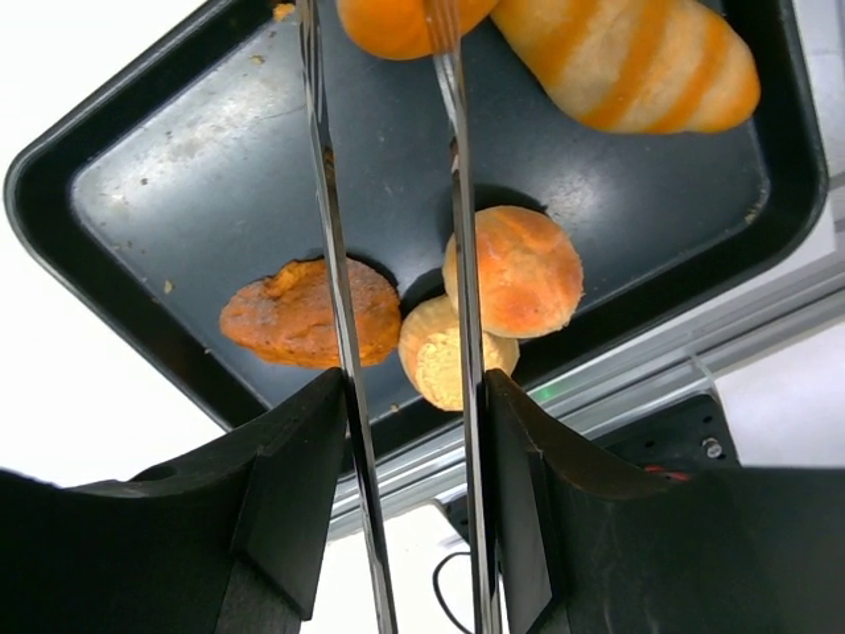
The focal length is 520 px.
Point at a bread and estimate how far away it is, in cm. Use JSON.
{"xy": [652, 66], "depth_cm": 20.1}
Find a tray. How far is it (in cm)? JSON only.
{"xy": [165, 197], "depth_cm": 25.4}
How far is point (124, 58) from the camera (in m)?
0.223
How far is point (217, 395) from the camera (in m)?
0.298
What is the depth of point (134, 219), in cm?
25.9
